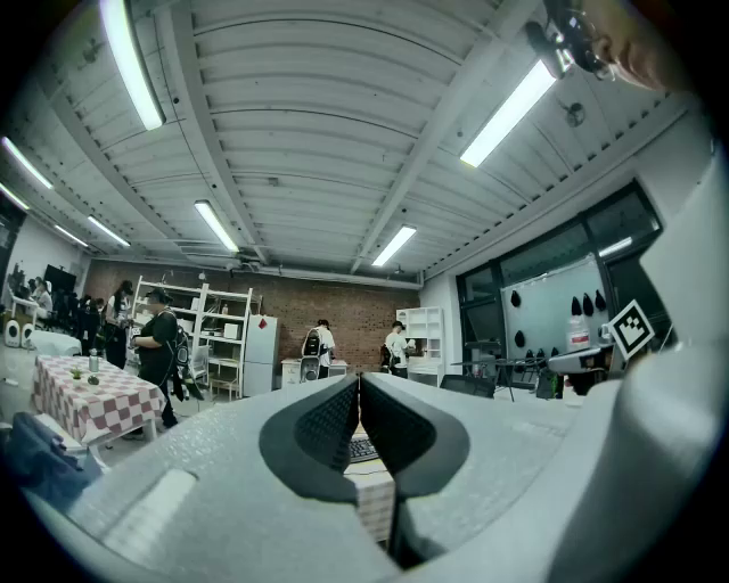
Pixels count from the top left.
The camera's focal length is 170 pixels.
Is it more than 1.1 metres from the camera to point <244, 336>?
Yes.
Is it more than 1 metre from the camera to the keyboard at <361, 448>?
No.
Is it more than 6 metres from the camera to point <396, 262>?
No.
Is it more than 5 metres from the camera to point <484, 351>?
No.
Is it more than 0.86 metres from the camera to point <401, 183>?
Yes.
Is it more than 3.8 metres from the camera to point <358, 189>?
No.
